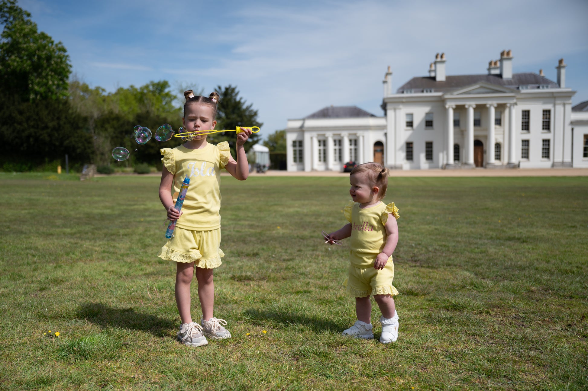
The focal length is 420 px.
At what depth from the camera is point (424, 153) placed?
54375mm

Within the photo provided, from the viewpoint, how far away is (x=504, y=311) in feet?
12.4

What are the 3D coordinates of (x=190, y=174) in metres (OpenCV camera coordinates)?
(-0.78, -0.15, 3.18)

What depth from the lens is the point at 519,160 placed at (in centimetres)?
5319

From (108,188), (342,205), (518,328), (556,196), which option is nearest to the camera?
(518,328)

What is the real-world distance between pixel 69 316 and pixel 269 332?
1.73 metres

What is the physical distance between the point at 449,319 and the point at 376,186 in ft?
4.47

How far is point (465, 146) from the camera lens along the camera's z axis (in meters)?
52.2

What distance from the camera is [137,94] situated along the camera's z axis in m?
68.8

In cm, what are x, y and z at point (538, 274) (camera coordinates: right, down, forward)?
(287, 93, 496)

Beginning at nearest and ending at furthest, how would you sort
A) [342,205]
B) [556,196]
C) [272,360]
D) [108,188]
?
[272,360] → [342,205] → [556,196] → [108,188]

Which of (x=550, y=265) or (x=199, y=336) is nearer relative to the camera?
(x=199, y=336)

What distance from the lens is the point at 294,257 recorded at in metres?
6.02

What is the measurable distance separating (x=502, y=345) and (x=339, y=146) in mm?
53857

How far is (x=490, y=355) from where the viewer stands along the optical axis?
112 inches

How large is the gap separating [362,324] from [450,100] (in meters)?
53.7

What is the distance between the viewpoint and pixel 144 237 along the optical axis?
7465mm

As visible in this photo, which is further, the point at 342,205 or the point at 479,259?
the point at 342,205

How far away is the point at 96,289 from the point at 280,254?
261cm

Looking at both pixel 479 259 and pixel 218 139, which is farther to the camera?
pixel 218 139

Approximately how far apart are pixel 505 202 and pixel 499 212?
121 inches

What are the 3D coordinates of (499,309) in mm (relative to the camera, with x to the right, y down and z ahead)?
(1870, 1034, 3836)

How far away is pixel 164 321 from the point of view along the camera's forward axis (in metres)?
3.53
